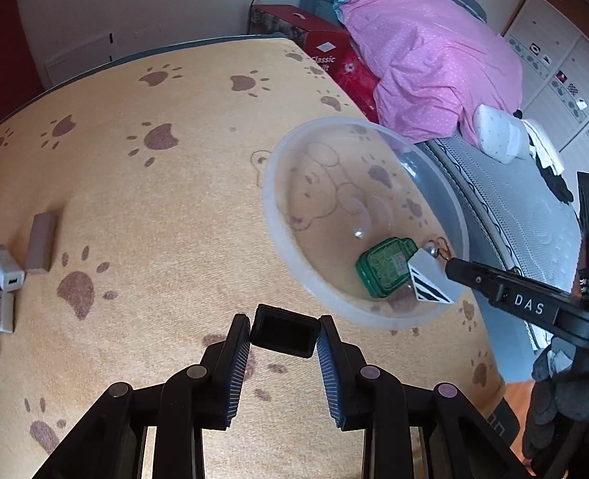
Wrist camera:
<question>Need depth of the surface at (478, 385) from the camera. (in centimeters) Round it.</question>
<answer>around 22 cm</answer>
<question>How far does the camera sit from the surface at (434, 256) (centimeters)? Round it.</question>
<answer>around 24 cm</answer>
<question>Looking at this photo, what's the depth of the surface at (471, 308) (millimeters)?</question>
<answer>around 253 mm</answer>
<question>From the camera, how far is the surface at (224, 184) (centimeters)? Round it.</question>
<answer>around 24 cm</answer>
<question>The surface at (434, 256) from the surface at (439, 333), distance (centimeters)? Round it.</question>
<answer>around 8 cm</answer>
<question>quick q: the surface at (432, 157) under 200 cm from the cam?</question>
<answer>yep</answer>
